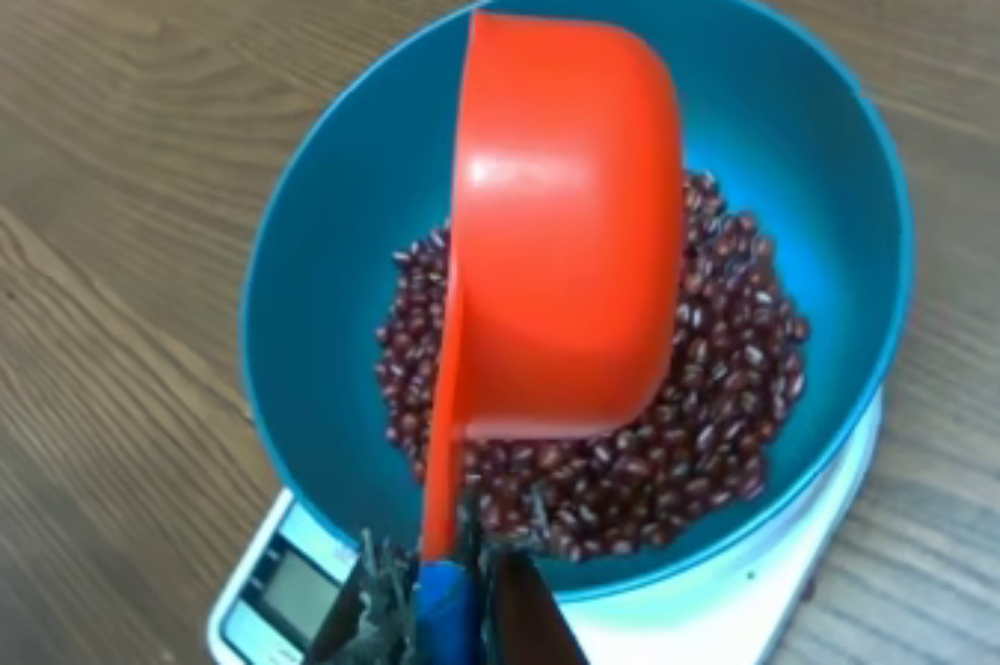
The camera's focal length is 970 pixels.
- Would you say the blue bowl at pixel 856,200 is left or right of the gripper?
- right
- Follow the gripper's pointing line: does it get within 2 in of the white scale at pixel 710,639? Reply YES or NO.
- NO
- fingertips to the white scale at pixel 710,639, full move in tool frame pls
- 6.3 cm right, 13.1 cm down, 11.8 cm forward
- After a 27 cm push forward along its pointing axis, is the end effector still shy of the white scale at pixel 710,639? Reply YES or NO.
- NO
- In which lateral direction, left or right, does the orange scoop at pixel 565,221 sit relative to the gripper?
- right
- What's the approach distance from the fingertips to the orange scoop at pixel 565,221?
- 3.0 cm
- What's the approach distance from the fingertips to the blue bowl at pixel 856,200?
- 14.7 cm
